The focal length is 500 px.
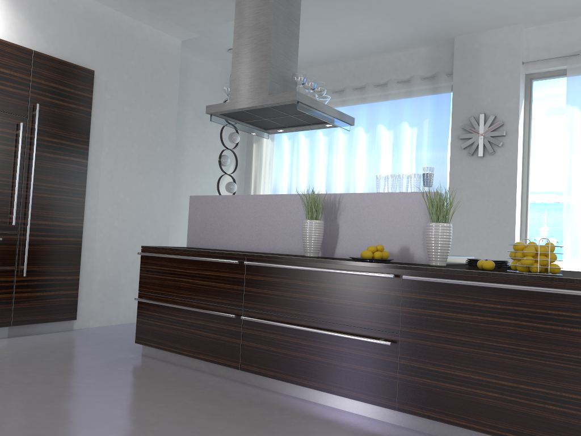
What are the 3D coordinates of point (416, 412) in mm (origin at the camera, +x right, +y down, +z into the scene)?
(646, 994, 2574)

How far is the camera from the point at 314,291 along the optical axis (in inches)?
118

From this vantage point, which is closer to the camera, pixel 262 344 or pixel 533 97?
pixel 262 344

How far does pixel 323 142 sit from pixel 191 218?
323cm

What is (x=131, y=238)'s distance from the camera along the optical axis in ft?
17.5

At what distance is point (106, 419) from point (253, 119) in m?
2.86

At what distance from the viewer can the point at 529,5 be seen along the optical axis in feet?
17.0

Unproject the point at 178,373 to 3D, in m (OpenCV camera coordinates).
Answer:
(-0.77, 1.07, 3.48)

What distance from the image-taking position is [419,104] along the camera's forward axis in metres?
6.30

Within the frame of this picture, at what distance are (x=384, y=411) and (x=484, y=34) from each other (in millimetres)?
4757

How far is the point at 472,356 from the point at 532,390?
29cm

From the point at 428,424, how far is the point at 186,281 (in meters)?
1.89

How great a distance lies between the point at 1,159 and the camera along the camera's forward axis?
420 centimetres

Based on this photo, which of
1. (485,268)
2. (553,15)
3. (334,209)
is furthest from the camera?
(553,15)

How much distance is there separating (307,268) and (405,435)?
3.38ft

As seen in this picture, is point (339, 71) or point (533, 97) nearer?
point (533, 97)

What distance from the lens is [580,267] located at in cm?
513

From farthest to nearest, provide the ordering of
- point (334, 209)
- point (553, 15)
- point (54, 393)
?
1. point (553, 15)
2. point (334, 209)
3. point (54, 393)

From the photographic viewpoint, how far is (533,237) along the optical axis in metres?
5.62

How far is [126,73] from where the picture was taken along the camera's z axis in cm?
524

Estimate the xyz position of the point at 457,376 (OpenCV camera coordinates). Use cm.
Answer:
(82, 77, 247)

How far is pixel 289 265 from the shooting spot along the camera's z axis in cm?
311
